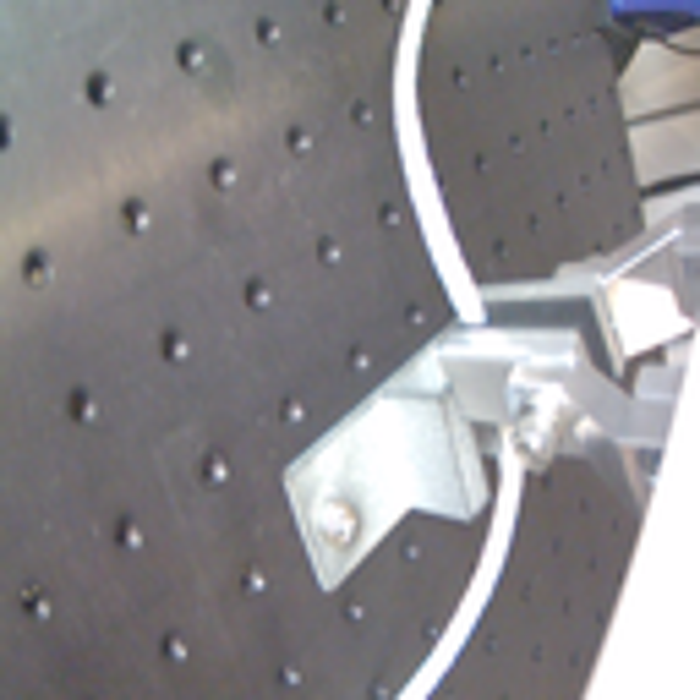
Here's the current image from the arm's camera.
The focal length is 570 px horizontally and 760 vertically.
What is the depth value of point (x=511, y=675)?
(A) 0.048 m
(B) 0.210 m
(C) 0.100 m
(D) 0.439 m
B
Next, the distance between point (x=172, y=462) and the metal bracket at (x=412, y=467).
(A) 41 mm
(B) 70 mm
B
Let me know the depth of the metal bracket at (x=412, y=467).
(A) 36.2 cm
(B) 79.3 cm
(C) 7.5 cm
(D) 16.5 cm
D
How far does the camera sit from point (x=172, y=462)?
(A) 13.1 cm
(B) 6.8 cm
A
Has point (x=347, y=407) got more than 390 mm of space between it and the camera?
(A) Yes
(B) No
B
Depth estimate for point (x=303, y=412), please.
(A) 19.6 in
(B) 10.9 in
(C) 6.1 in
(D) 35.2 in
C
